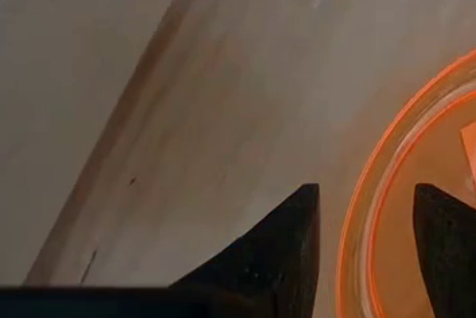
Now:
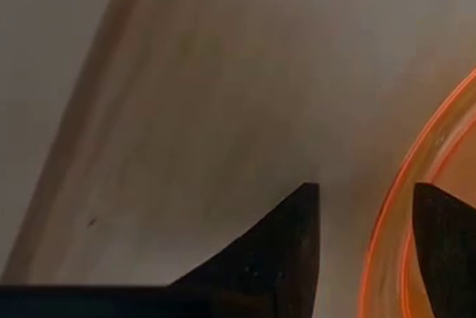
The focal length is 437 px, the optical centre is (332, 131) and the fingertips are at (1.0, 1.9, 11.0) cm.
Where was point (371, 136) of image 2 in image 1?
[348, 134]
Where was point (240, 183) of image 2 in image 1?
[247, 166]
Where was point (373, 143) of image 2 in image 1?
[349, 140]
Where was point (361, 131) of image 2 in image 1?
[341, 129]
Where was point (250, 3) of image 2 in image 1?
[268, 23]
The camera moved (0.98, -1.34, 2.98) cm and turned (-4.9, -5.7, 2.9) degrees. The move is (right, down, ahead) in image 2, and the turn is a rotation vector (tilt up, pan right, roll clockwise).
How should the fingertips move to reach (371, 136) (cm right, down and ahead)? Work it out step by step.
Match in image 1: (348, 134)
Lens distortion: small
Corrected for the turn = (348, 134) rotated by (4.9, 5.7, -2.9) degrees = (391, 94)
Shift in y = 94 - 136 = -42 px
Pixels from centre = 94 - 131 = -37 px
Depth = (focal length * move down - pixels from centre * move ahead) / shift = (437 * (-1.34) - (-37) * 2.98) / (-42) = (-585.58 - (-110.26)) / (-42) = -475.32 / (-42) = 11.3 cm
Right of the camera = (x - centre x) * depth / focal length = (371 - 332) * 11.3 / 437 = 1.0 cm
Down from the camera = (y - centre y) * depth / focal length = (136 - 131) * 11.3 / 437 = 0.1 cm
Offset = (right, down, depth) - fingertips = (1.0, 0.1, 11.3) - (1.0, 1.9, 11.0) = (0.0, -1.8, 0.3) cm
Would closing now pinch that exact spot? maybe
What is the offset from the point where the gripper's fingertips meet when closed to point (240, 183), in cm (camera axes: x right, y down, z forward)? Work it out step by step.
Match in image 1: (247, 166)
Lens distortion: small
Corrected for the turn = (247, 166) rotated by (4.9, 5.7, -2.9) degrees = (293, 131)
Shift in x = 293 - 240 = 53 px
Pixels from centre = 293 - 332 = -39 px
Depth = (focal length * move right - pixels from centre * move ahead) / shift = (437 * 0.98 - (-39) * 2.98) / 53 = (428.26 - (-116.22)) / 53 = 544.48 / 53 = 10.3 cm
Right of the camera = (x - centre x) * depth / focal length = (240 - 332) * 10.3 / 437 = -2.2 cm
Down from the camera = (y - centre y) * depth / focal length = (183 - 131) * 10.3 / 437 = 1.2 cm
Offset = (right, down, depth) - fingertips = (-2.2, 1.2, 10.3) - (1.0, 1.9, 11.0) = (-3.2, -0.7, -0.7) cm
Would closing now pinch that exact spot? maybe
